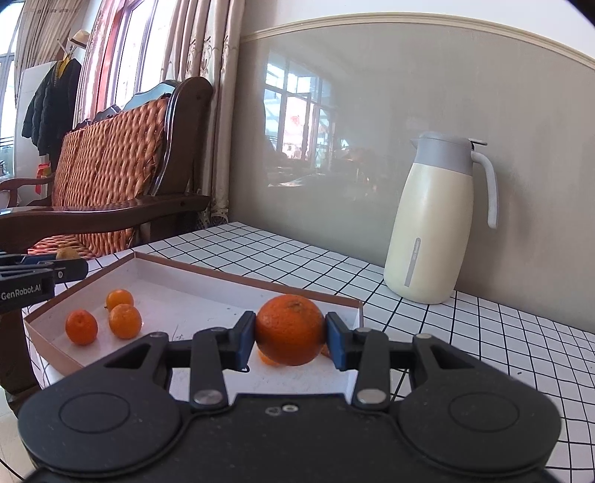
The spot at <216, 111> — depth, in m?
0.697 m
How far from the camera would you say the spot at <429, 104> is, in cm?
45.6 cm
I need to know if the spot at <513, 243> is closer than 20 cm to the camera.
nope
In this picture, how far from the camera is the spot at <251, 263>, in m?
0.516 m
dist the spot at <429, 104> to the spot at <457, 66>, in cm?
11.5 cm
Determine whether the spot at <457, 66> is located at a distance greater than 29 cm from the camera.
yep
